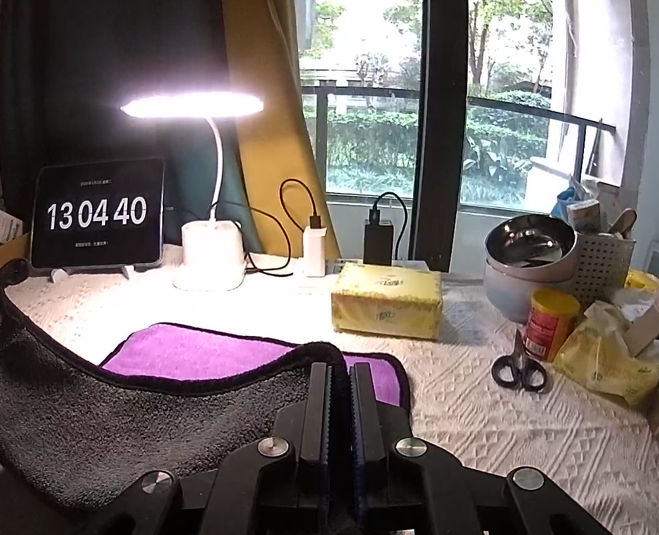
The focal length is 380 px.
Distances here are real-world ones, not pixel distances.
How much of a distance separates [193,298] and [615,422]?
1.667 ft

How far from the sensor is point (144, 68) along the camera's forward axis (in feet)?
1.640

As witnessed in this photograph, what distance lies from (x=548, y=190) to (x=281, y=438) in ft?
8.703

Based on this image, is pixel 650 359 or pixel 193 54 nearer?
pixel 650 359

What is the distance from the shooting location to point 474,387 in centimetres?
32.3

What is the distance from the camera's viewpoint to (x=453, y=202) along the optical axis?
614 mm

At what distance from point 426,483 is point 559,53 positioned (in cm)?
296.2

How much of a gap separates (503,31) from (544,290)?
253.5 centimetres

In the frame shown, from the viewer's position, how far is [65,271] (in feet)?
1.674

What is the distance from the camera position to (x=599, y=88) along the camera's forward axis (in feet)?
5.786

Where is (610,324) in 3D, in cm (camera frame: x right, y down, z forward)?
(28.2, 5.7, 30.1)

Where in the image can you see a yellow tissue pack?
(386, 299)

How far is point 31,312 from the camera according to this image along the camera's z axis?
405 millimetres

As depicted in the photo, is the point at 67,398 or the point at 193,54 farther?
the point at 193,54

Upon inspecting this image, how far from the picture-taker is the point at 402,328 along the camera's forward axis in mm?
401

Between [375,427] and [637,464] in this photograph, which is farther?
[637,464]

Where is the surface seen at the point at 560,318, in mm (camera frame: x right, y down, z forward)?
(235, 51, 331)

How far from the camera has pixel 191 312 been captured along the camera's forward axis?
1.465 ft
